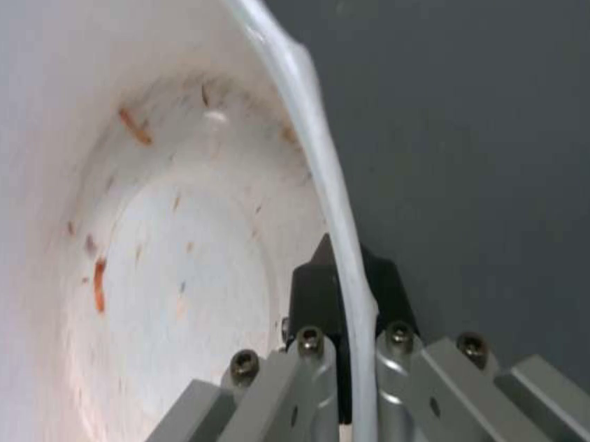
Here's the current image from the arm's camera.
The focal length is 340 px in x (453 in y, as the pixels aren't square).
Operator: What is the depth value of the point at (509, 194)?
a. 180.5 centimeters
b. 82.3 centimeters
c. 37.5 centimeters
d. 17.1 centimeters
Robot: d
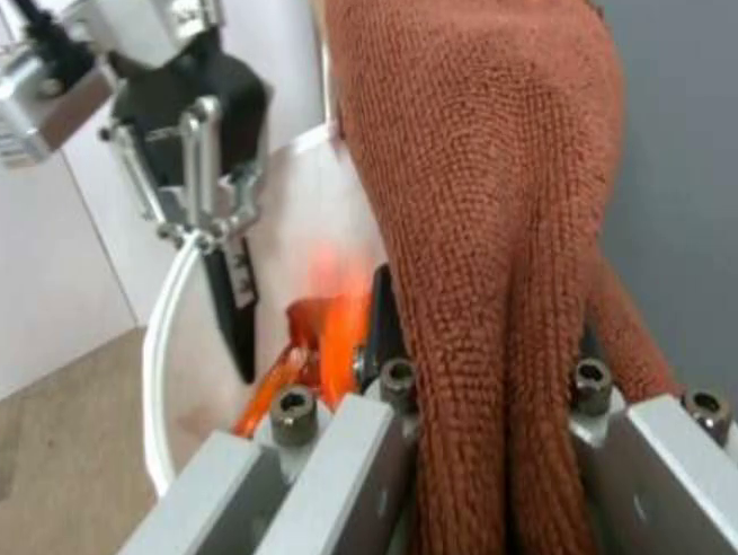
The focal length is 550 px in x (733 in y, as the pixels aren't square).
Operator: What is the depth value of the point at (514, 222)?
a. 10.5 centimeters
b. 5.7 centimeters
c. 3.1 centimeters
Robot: a
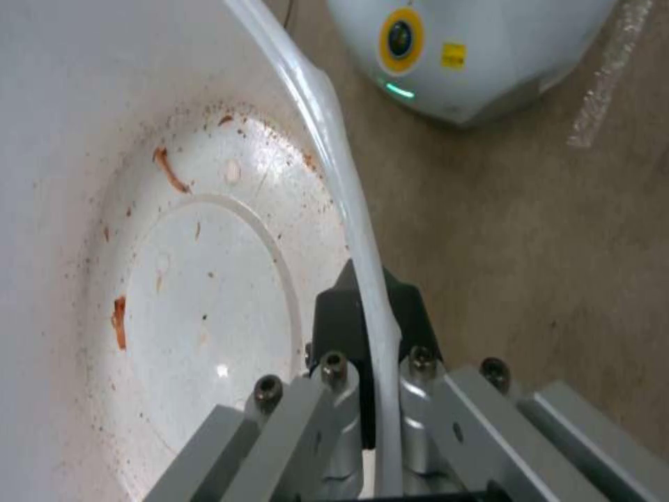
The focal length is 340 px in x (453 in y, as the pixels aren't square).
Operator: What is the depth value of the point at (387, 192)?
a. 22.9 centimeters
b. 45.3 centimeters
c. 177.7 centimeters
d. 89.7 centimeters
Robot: d
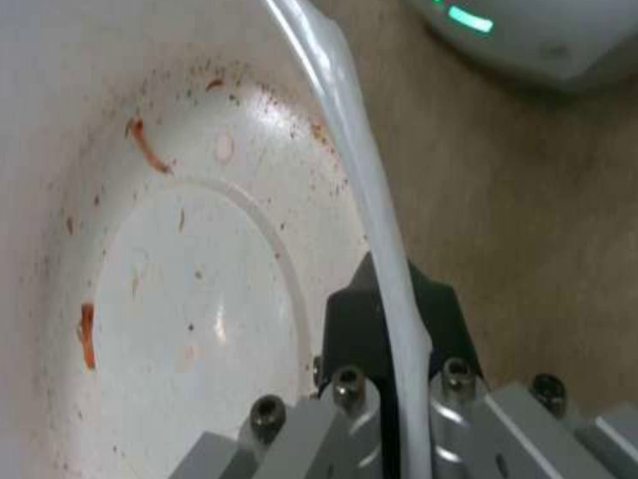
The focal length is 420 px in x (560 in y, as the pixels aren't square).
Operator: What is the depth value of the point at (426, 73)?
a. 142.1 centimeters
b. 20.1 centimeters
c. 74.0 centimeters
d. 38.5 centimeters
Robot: c
